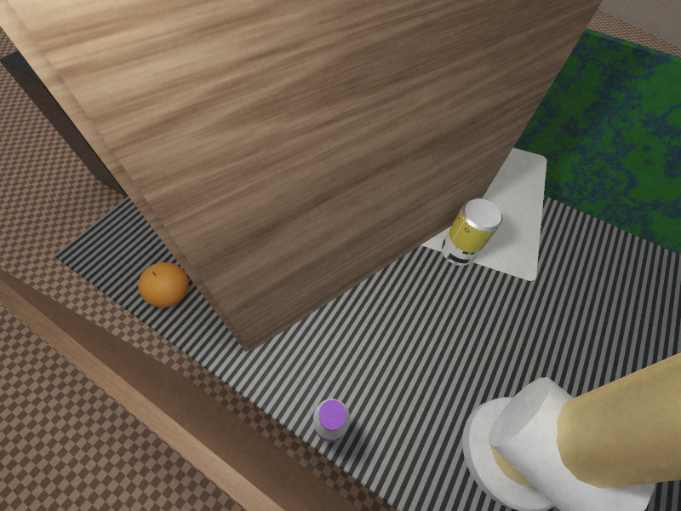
> Estimate the distance between the camera and the bottle located at x=331, y=420. I need it in cm.
37 centimeters
> Tell me the distance from the viewpoint to the spot at x=464, y=147. I need it in cm.
45 centimeters
> How distant is the bottle located at x=331, y=420 from the can located at x=471, y=231? I need it in cm.
36 centimeters
